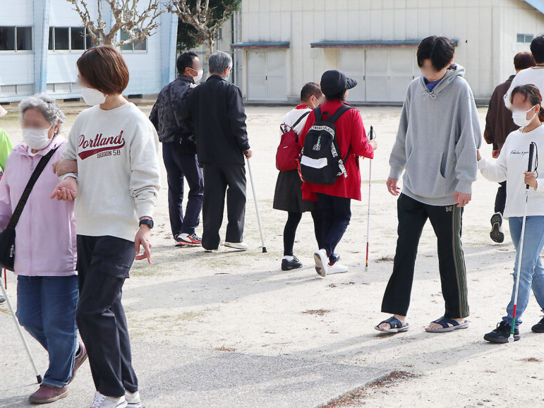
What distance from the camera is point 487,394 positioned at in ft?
13.2

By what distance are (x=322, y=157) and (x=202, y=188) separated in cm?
221

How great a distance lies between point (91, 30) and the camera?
3104 cm

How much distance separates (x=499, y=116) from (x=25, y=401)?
560 cm

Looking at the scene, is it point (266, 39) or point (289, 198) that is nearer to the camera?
point (289, 198)

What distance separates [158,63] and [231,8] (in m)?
5.26

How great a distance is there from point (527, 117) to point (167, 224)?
554cm

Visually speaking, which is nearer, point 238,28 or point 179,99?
point 179,99

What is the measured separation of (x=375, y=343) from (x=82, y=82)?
2422 millimetres

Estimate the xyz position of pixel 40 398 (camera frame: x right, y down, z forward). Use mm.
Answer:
(-1160, 975, 4070)

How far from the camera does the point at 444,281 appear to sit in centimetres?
514

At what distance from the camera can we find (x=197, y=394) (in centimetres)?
413

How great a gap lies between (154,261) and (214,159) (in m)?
1.13

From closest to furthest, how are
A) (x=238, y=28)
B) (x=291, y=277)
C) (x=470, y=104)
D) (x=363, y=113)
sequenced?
(x=470, y=104) → (x=291, y=277) → (x=363, y=113) → (x=238, y=28)

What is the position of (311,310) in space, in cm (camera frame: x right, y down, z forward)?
(28, 77, 582)

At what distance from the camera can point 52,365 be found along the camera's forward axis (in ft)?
13.5

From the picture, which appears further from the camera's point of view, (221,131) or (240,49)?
(240,49)

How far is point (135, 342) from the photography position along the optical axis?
202 inches

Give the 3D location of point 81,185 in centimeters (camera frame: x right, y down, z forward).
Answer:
(-89, -9, 378)

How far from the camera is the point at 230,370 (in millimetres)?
4481

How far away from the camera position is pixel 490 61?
33660 mm

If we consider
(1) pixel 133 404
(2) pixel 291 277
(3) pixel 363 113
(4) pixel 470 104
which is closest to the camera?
(1) pixel 133 404

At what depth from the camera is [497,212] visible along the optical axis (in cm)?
825
